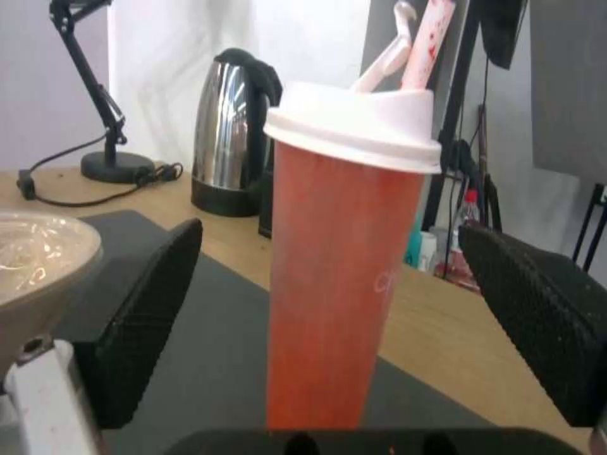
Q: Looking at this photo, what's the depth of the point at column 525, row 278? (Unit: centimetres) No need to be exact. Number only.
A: 9
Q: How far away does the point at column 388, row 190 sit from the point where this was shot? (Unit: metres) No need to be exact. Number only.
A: 0.13
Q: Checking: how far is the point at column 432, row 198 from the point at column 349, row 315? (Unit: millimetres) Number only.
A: 1100
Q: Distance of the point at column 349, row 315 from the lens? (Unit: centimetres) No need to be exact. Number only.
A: 15
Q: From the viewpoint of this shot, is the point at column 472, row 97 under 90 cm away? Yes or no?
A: No.
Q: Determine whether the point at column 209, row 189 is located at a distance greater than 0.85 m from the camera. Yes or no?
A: No.
